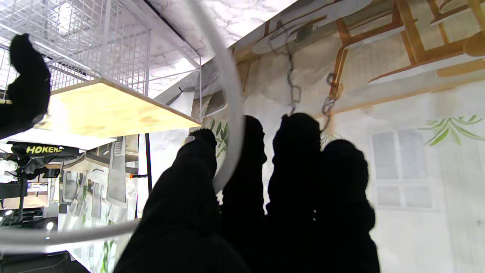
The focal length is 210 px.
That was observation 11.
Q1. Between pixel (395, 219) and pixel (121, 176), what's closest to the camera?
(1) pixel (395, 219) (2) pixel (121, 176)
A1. 1

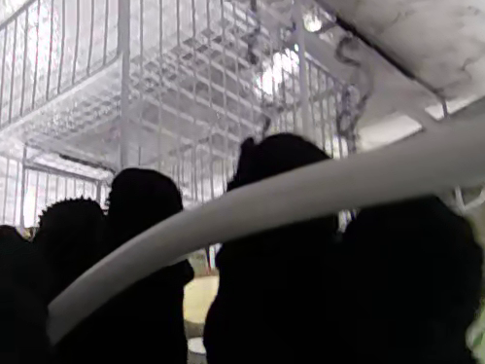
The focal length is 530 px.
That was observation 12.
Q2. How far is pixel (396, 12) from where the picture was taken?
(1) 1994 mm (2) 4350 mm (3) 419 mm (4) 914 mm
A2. 3

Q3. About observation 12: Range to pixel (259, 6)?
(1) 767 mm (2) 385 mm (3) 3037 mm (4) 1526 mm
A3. 2

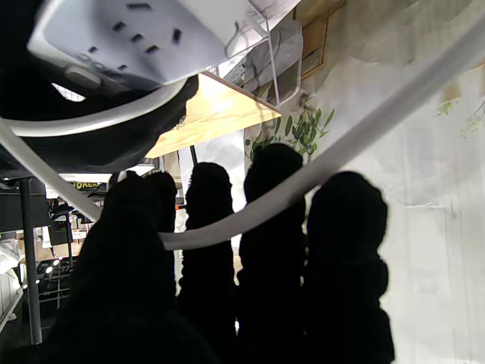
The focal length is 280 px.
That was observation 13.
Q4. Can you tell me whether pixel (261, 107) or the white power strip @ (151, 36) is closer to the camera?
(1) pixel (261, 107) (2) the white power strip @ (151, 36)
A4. 2

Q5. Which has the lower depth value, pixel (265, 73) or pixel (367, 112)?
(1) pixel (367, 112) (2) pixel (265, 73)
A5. 1

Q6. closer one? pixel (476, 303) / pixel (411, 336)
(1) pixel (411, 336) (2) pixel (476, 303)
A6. 2

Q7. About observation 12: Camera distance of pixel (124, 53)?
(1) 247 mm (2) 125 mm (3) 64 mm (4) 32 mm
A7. 1

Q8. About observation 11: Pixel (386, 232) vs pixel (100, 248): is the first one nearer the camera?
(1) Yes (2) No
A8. 1

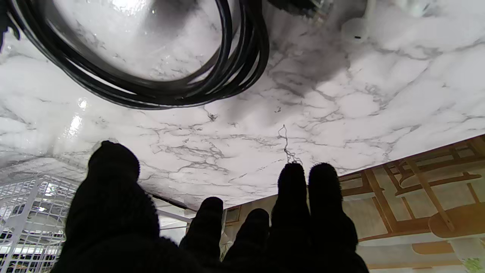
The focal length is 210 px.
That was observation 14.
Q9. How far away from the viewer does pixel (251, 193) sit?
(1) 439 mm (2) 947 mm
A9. 1

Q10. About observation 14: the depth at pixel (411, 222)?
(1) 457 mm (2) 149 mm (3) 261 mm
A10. 1

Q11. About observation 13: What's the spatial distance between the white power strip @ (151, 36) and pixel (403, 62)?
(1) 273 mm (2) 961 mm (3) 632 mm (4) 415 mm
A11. 3

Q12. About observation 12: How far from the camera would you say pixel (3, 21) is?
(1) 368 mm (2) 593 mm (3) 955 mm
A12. 1

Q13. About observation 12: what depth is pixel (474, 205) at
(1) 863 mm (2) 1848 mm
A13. 1

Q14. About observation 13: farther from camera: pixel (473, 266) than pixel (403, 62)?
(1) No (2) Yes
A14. 1

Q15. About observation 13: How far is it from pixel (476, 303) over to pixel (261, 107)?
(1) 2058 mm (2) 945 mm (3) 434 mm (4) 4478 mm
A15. 3

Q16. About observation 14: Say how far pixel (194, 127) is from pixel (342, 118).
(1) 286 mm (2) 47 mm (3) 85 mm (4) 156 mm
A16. 4

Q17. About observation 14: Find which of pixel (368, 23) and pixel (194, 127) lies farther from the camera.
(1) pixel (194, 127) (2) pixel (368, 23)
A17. 1

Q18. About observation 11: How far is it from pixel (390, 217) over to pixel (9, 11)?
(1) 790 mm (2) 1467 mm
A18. 1

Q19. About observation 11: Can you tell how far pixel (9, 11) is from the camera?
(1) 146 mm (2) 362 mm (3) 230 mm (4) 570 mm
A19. 2

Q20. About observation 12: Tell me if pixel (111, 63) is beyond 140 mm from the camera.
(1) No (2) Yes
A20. 2

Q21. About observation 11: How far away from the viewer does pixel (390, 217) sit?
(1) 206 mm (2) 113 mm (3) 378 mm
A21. 3

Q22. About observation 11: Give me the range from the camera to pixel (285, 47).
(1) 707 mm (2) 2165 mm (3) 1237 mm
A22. 1

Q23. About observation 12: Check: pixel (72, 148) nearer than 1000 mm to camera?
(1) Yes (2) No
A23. 1

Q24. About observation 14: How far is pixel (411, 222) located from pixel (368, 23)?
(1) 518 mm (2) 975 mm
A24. 1

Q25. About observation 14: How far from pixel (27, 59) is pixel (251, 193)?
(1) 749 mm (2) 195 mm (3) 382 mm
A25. 3

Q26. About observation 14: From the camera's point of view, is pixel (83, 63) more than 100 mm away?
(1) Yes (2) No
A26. 1

